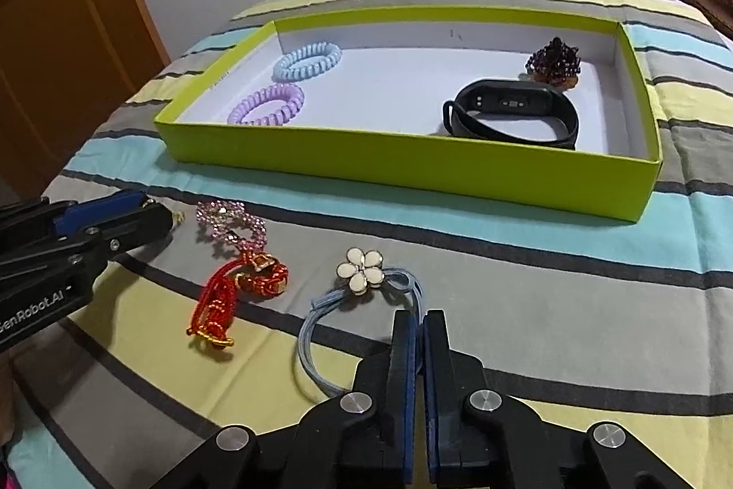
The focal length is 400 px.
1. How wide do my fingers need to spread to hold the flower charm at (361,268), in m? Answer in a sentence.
The estimated width of the flower charm at (361,268) is 0.017 m.
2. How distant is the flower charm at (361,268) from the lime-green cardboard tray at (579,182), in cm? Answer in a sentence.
Measured point to point, the lime-green cardboard tray at (579,182) and the flower charm at (361,268) are 9.1 cm apart.
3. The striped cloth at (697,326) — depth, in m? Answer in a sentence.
The striped cloth at (697,326) has a depth from the camera of 0.117 m.
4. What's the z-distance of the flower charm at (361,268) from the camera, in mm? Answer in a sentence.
The distance between the lens and the flower charm at (361,268) is 148 mm.
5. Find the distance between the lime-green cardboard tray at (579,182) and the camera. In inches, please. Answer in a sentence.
The z-distance from the camera to the lime-green cardboard tray at (579,182) is 5.7 in.
